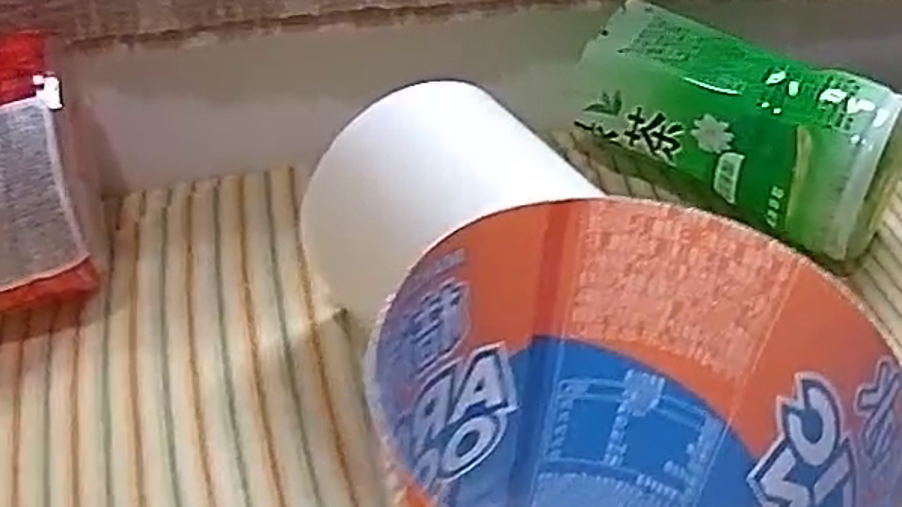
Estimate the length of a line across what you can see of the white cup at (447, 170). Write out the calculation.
True size ≈ 7.1 cm
Edges: (305, 254), (525, 125)
Size in pixels = √((525 − 305)² + (254 − 125)²) = 255 px
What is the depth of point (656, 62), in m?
0.324
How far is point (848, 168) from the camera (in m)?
0.299
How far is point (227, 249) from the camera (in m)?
0.301
